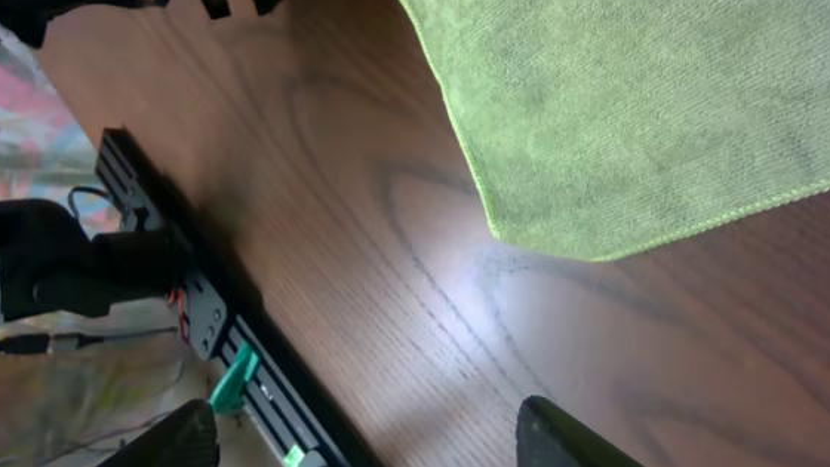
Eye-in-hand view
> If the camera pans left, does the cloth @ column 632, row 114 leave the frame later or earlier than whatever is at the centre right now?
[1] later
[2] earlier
[2]
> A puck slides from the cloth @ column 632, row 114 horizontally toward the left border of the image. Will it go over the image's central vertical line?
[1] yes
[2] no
[1]
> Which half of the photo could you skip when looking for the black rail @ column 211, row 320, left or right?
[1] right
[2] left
[1]
